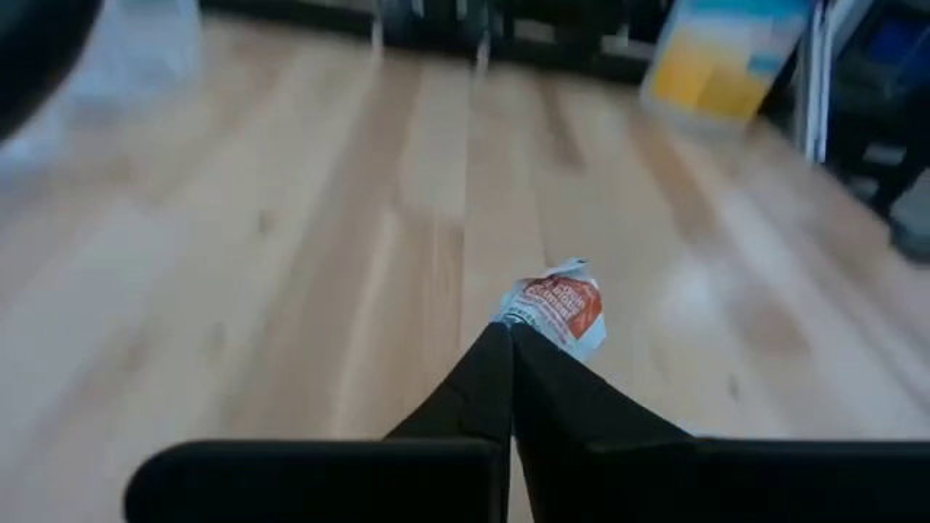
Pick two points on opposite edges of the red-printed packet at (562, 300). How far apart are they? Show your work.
Actual span ≈ 2.5 cm
Endpoints: (519, 280), (603, 320)
Span in the image = √((603 − 519)² + (320 − 280)²) = 93 px
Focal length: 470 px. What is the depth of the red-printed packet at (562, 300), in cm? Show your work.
Depth = focal length × actual span ÷ span in the image = 470 × 2.5 ÷ 93 = 12.6 cm
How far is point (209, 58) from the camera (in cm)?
38.4
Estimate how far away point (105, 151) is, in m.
0.262
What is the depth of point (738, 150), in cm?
41.7
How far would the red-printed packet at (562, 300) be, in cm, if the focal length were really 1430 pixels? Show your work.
Depth = focal length × actual span ÷ span in the image = 1430 × 2.5 ÷ 93 = 38.4 cm
